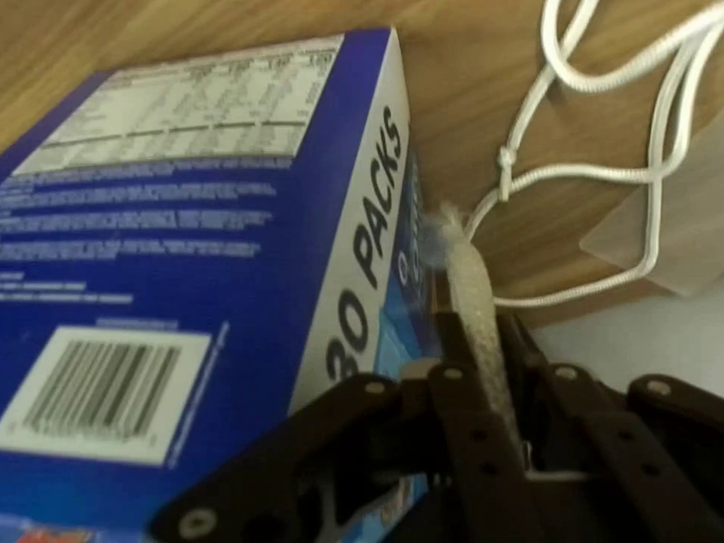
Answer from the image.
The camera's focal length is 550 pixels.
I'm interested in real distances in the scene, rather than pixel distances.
What is the Euclidean distance between the spot at (455, 99) and the spot at (692, 225)?
7 in

Which is closest to the camera between the spot at (13, 472) and the spot at (482, 219)?
the spot at (13, 472)

What's the depth of the spot at (585, 357) in this frame?
16 in

The spot at (123, 322) vs the spot at (692, 225), which is nearer the lens?
the spot at (123, 322)

How much distance separates the camera from the spot at (455, 99)?
11 in

Depth to the spot at (556, 184), please.
13 in

